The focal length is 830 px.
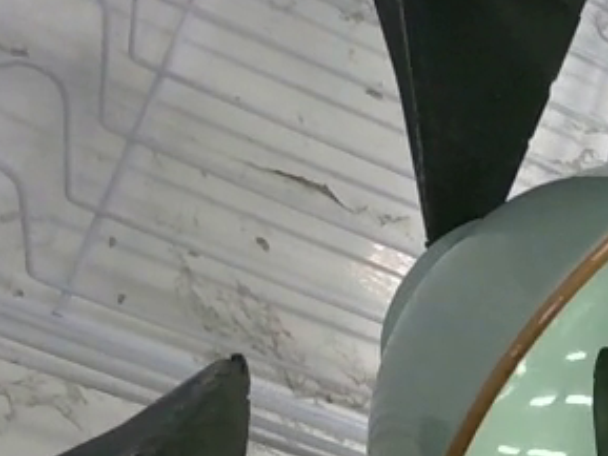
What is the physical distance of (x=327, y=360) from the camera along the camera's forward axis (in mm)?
343

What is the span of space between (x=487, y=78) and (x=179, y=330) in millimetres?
195

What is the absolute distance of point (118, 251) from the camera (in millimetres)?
341

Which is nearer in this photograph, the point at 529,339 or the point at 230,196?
the point at 529,339

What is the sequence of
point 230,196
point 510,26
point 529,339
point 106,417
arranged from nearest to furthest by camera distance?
point 529,339, point 510,26, point 106,417, point 230,196

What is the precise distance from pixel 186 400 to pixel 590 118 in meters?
0.309

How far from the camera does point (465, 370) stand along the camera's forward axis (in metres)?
0.121

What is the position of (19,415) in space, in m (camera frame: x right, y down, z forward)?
(-0.106, 0.071, 0.325)

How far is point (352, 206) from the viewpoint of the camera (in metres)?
0.357

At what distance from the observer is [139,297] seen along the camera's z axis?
0.339 meters

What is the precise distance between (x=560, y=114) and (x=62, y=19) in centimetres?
22.0

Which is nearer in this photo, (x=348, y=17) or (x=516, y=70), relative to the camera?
(x=516, y=70)

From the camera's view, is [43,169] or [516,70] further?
[43,169]

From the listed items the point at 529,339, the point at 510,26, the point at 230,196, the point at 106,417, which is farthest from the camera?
the point at 230,196

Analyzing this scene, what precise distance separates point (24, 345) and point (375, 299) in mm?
138

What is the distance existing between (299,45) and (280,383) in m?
0.146

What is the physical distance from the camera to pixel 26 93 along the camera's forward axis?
1.142 feet

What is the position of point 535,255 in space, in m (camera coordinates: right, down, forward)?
(0.037, 0.004, 0.129)

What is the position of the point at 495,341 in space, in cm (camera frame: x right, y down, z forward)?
(2.9, 1.7, 12.0)

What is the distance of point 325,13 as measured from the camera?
0.371 metres

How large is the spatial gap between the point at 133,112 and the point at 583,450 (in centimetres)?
23.8

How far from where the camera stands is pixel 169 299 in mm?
340

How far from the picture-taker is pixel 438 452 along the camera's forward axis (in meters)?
0.118
